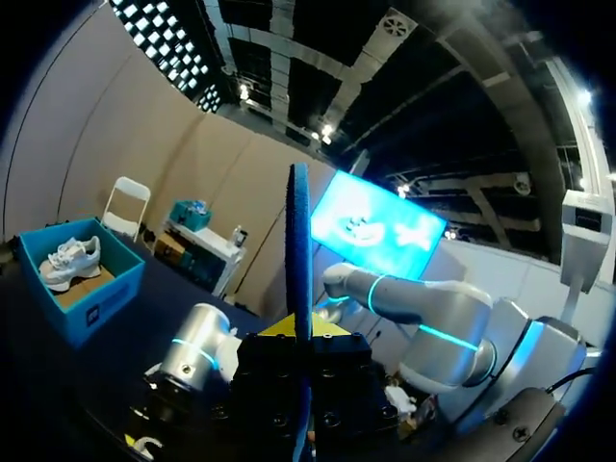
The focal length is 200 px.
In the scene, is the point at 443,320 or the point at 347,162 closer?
the point at 443,320

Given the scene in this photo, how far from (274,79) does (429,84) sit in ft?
14.38

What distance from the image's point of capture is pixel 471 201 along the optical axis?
4.93 metres

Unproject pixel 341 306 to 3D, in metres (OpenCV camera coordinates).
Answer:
(0.103, 0.207, 0.567)

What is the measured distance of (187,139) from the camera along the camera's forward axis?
2093 millimetres

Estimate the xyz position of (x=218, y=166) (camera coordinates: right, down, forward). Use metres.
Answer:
(-1.000, -0.802, 2.094)

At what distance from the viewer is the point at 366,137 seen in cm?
560.3

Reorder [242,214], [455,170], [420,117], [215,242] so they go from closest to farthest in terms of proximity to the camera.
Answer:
[215,242], [242,214], [420,117], [455,170]

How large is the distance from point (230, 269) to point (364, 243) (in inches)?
44.17

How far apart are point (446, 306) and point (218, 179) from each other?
2322 mm

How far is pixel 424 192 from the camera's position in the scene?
6.12 m

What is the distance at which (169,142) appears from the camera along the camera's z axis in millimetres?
1907

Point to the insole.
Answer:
(300,251)

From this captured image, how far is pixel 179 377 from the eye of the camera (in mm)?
236

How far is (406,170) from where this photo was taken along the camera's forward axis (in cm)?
606.3

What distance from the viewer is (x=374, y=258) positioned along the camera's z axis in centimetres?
147.9

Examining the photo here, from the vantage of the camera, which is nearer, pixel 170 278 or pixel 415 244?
pixel 170 278

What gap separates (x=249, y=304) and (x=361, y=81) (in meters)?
5.06
